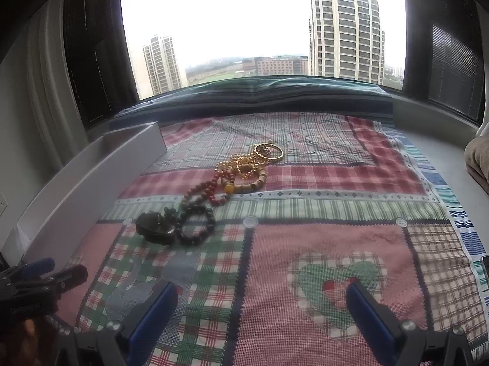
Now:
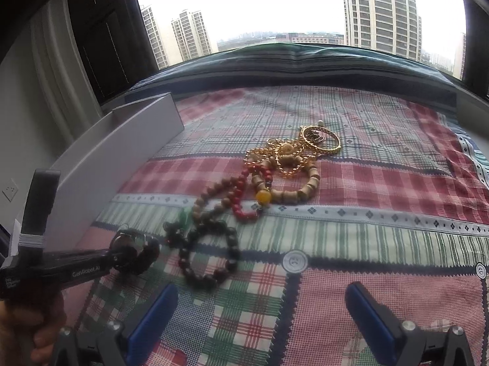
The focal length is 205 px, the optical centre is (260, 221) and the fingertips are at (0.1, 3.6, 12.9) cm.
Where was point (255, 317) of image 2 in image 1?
[227, 254]
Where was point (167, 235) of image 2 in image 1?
[165, 218]
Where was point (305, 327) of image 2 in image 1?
[259, 256]
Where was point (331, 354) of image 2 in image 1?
[279, 271]
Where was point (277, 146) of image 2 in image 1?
[238, 159]
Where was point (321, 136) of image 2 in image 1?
[269, 150]
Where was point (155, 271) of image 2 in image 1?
[158, 240]
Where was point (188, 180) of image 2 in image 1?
[176, 185]
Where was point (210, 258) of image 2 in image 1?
[195, 227]
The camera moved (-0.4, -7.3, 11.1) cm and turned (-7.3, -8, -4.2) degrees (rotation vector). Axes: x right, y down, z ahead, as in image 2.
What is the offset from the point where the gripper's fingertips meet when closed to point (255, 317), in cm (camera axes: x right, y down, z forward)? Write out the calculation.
Match in image 1: (227, 254)
Lens distortion: too large to triangulate
Depth ≈ 15.8 cm
Right of the camera ≈ -0.4 cm
Down from the camera ≈ 8.0 cm
Offset = (right, down, depth) - fingertips = (-0.4, 8.0, 15.8) - (0.1, 3.6, 12.9) = (-0.5, 4.4, 2.9) cm
If I closed now, would that point be between the fingertips? no
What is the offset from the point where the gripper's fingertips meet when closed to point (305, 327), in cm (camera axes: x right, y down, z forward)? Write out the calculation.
Match in image 1: (259, 256)
Lens distortion: too large to triangulate
Depth ≈ 14.6 cm
Right of the camera ≈ 3.7 cm
Down from the camera ≈ 8.6 cm
Offset = (right, down, depth) - fingertips = (3.7, 8.6, 14.6) - (0.1, 3.6, 12.9) = (3.6, 5.0, 1.7) cm
If I closed now, would that point be between the fingertips? no
